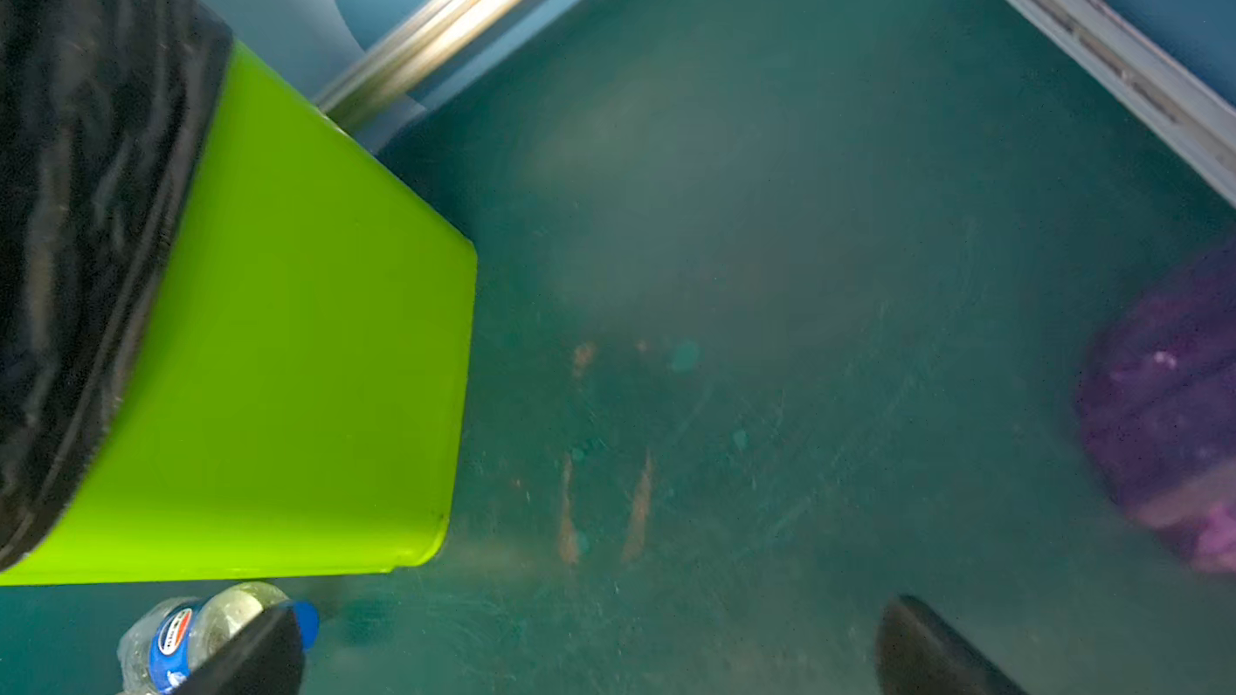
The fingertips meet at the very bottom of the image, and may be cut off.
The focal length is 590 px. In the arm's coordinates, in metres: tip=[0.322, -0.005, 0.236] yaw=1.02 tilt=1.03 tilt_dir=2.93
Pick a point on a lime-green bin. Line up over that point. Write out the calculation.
Lime-green bin: pixel (282, 447)
Going straight down, the gripper lands at: (802, 632)
Error right in the picture ≈ -0.197 m
Error up in the picture ≈ 0.074 m
Picture right, in the arm's axes = (cos(yaw), sin(yaw)) = (cos(1.02), sin(1.02)) = (0.523, 0.852)
Picture up, in the arm's axes = (-sin(yaw), cos(yaw)) = (-0.852, 0.523)
Move = error right × picture right + error up × picture up = -0.197 × (0.523, 0.852) + 0.074 × (-0.852, 0.523) = (-0.166, -0.129) m
New position = tip + move = (0.322, -0.005) + (-0.166, -0.129) = (0.156, -0.134) m
Distance to move = √((-0.166)² + (-0.129)²) = 0.210 m
Lined up already (within 0.02 m)? 0.210 ≥ 0.02, so no
